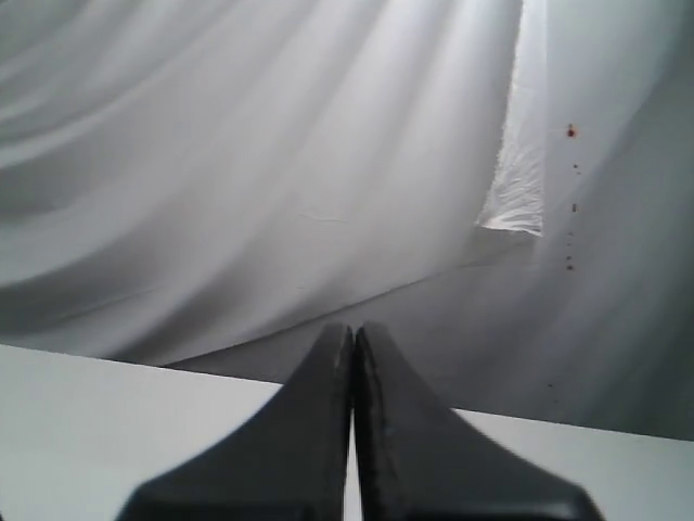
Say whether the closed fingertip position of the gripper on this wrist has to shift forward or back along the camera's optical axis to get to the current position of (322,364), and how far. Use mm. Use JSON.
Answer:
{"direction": "back", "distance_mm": 25}

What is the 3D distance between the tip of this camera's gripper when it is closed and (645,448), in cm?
76.0

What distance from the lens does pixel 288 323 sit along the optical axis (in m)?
1.152

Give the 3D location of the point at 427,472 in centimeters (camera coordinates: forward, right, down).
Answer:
(6.0, 0.9, 2.6)

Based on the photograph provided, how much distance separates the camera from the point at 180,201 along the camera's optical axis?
1.078 meters

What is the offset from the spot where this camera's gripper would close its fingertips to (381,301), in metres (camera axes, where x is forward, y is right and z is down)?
(0.991, 0.072, 0.096)

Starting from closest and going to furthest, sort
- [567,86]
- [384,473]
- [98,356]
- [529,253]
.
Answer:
[384,473]
[567,86]
[529,253]
[98,356]

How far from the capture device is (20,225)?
1.142 m

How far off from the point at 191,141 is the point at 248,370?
0.525 m

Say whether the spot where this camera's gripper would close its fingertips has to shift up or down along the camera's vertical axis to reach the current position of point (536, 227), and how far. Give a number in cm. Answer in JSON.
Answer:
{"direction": "up", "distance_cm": 5.4}

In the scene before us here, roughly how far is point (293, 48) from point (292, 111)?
0.111 m

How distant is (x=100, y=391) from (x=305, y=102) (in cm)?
62.3

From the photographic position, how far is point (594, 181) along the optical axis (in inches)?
37.70

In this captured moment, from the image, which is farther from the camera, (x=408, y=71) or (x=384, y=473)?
(x=408, y=71)

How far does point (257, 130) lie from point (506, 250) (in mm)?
528

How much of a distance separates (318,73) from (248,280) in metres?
0.451

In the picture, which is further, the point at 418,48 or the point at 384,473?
the point at 418,48

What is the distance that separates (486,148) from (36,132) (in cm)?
89.5

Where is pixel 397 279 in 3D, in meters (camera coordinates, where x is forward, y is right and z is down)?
(1.081, 0.105, 0.082)

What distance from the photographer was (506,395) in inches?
43.81

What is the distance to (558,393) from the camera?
3.552 feet

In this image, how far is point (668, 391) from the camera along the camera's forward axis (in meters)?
1.025

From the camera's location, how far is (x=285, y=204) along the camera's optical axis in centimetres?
107.3

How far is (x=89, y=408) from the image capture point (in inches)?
34.25

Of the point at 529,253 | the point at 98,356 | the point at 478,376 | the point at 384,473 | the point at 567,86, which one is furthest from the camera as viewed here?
the point at 98,356

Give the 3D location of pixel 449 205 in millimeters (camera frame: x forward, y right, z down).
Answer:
(1015, 197, -63)

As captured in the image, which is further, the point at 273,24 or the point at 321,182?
the point at 321,182
